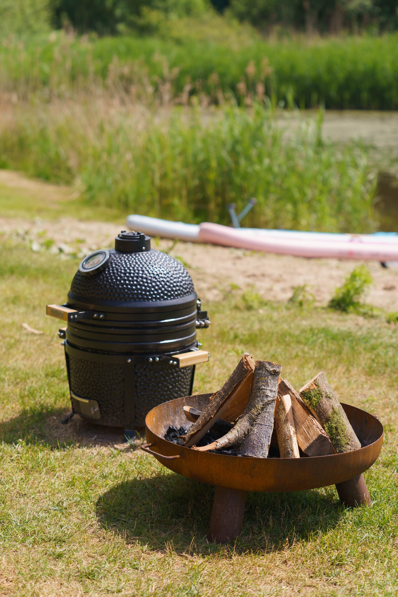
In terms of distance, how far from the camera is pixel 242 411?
8.97ft

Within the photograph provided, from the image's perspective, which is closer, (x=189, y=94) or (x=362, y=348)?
(x=362, y=348)

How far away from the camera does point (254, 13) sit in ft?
123

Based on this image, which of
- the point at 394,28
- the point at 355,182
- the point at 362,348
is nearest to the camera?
the point at 362,348

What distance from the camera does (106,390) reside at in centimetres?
320

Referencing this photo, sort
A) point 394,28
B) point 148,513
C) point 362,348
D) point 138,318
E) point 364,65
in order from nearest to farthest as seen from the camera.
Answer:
point 148,513, point 138,318, point 362,348, point 364,65, point 394,28

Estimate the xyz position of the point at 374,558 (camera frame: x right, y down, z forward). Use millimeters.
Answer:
(648, 960, 2324)

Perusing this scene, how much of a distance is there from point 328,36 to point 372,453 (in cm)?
2251

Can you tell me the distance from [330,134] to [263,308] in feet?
34.3

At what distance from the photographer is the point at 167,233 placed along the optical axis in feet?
27.6

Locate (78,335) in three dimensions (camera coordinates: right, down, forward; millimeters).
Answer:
(-615, 190, 3207)

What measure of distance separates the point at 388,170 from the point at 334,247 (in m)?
6.14

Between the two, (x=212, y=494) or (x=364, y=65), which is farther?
(x=364, y=65)

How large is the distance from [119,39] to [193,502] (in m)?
23.4

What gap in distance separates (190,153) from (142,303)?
664 centimetres

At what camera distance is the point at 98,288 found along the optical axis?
3127mm

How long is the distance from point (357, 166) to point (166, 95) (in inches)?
133

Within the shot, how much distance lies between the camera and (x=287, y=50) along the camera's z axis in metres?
20.0

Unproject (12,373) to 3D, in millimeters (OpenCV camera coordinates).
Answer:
(-1185, 477, 4008)

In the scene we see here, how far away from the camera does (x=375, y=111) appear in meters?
18.6

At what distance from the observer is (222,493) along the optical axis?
2428 millimetres

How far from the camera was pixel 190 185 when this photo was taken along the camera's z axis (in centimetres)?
951
